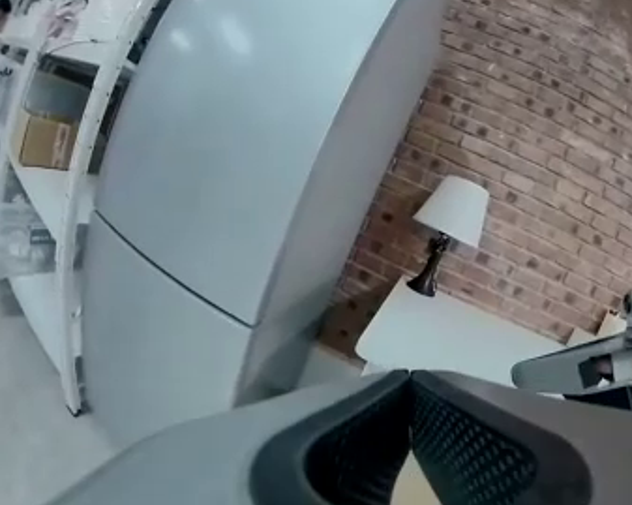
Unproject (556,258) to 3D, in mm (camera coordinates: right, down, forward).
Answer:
(796, 30, 727)

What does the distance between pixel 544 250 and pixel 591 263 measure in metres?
0.196

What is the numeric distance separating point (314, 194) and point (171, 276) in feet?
0.979

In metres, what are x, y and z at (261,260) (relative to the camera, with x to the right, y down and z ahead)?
(-0.083, 0.012, 0.451)

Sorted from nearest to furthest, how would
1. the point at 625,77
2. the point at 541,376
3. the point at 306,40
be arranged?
the point at 541,376 → the point at 306,40 → the point at 625,77

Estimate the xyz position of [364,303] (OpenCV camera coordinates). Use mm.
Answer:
(171, 185, 1016)

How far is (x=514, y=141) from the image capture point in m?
0.747

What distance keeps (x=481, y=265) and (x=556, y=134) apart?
1.795ft

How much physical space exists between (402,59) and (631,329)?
2.015ft

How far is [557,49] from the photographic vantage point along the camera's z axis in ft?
2.071

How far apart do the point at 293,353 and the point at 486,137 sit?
933 mm

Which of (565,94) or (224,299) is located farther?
(565,94)

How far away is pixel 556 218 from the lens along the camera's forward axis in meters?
0.715

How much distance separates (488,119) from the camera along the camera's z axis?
0.776 meters

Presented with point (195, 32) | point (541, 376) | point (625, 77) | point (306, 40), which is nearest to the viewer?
point (541, 376)

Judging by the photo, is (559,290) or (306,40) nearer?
(306,40)

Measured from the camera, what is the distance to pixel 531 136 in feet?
2.363

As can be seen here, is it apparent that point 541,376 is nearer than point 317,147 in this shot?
Yes

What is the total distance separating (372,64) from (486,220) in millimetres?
662

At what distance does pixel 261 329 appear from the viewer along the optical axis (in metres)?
0.532

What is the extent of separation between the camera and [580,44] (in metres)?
0.587

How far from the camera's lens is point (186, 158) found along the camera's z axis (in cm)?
48.8

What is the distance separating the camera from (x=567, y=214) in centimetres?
69.6
